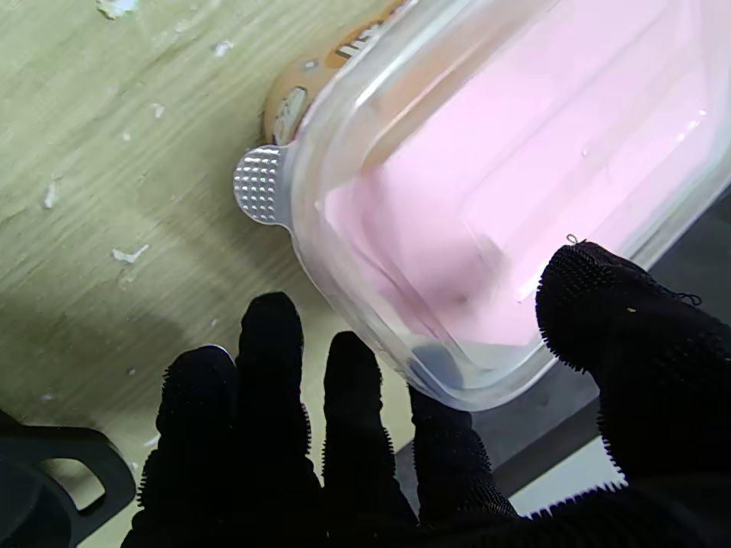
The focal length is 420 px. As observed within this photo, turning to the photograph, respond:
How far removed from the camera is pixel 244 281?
0.194 m

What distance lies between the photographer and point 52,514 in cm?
19.3

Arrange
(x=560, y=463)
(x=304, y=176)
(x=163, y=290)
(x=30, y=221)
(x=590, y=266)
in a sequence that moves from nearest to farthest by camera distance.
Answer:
(x=590, y=266), (x=304, y=176), (x=30, y=221), (x=163, y=290), (x=560, y=463)

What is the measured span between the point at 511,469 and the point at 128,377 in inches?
11.50

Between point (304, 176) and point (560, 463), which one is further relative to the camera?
point (560, 463)

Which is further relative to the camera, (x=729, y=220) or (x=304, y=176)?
(x=729, y=220)

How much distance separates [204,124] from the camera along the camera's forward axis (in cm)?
14.5

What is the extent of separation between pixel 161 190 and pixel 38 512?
0.169 m

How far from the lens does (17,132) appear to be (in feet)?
0.409

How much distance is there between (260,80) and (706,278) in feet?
1.213

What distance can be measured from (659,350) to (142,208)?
0.524 ft

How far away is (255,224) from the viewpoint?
0.178 m

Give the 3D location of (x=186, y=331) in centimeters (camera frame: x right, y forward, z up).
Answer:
(-8.3, 19.8, -2.7)

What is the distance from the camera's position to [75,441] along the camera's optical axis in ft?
0.525

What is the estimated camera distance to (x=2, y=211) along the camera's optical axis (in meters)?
0.136

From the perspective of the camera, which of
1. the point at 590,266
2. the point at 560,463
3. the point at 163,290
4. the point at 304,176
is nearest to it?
the point at 590,266

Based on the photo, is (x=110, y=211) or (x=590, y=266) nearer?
(x=590, y=266)

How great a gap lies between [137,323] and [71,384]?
42mm

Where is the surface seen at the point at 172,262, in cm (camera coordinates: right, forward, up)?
(-7.8, 17.3, 0.5)

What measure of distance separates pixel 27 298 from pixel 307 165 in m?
0.122

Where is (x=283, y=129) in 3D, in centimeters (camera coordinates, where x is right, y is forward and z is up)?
(-2.6, 13.6, 4.6)

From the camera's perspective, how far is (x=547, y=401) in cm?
34.6

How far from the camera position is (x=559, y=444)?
0.325m
